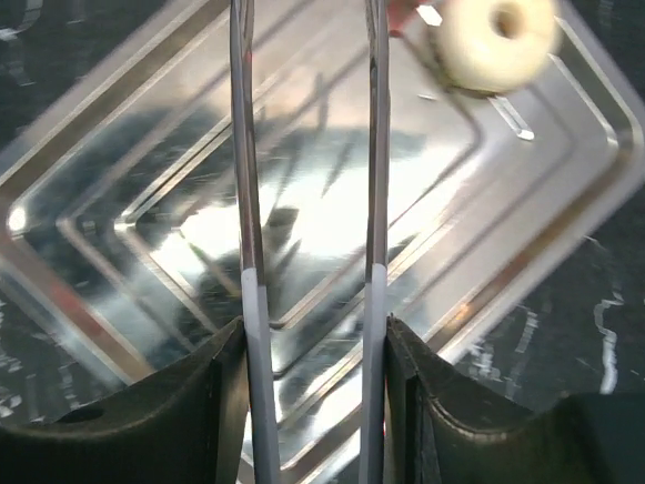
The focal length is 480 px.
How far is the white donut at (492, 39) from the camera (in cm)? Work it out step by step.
Real size: about 6.6 cm
Opposite edges: (437, 47), (555, 47)
Size in the image = 555 - 437 = 118 px
Depth = focal length * real size / size in the image = 480 * 6.6 / 118 = 26.8 cm
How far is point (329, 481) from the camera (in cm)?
29.4
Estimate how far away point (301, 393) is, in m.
0.294
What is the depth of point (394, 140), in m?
0.288
